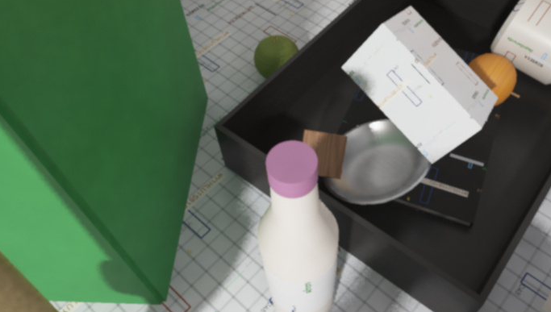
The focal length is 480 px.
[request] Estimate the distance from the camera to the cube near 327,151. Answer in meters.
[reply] 0.468 m.
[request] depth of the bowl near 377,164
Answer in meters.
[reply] 0.513 m.
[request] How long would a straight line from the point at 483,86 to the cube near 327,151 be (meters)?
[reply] 0.167 m.
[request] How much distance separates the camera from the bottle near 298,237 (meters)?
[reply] 0.316 m.
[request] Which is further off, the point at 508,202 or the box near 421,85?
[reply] The point at 508,202.
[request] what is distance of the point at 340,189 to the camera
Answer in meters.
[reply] 0.497 m.
